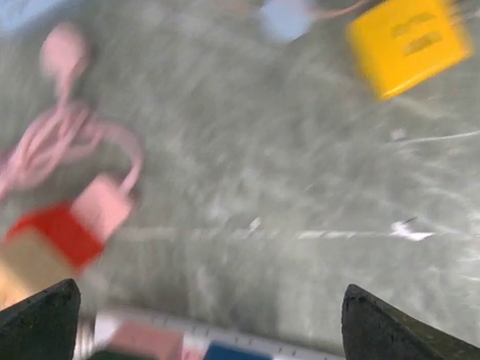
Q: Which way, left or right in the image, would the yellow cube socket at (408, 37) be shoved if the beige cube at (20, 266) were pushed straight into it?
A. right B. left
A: A
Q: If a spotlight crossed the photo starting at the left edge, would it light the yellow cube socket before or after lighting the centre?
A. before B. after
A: B
